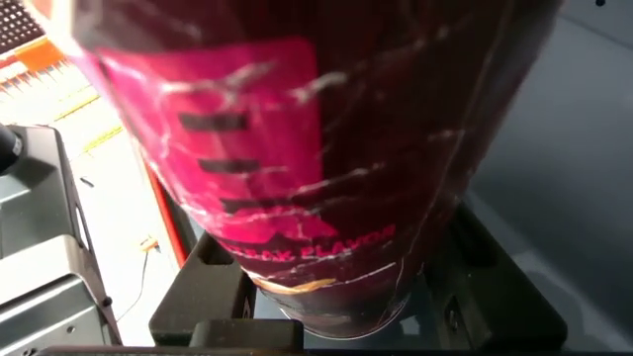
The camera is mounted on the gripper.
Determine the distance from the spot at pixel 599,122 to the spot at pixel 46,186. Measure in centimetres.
49.7 centimeters

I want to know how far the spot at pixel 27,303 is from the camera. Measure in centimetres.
27.5 centimeters

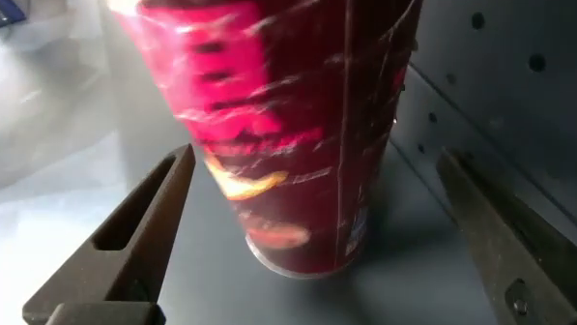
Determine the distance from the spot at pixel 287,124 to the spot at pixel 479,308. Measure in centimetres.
14.0 centimeters

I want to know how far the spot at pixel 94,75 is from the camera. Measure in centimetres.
26.2 centimeters

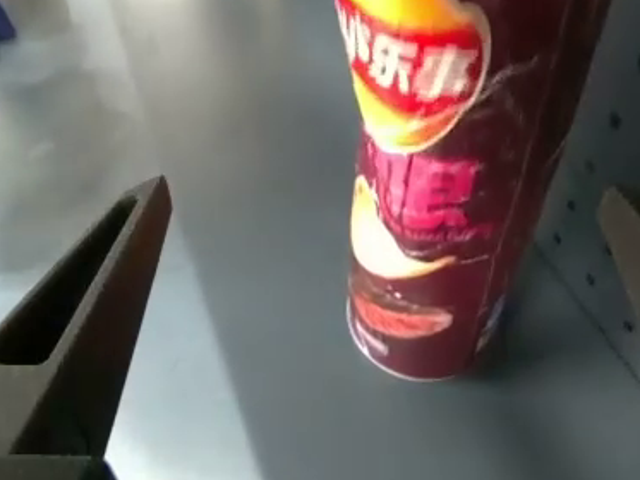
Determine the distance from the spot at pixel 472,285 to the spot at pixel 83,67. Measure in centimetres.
30.9 centimeters

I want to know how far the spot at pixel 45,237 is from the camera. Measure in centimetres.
29.7 centimeters

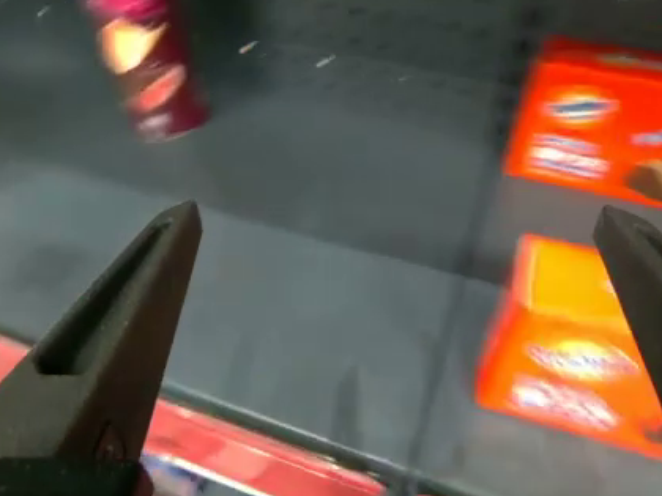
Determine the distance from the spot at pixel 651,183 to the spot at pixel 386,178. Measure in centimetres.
19.3 centimeters

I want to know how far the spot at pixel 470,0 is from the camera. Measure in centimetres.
36.0 centimeters

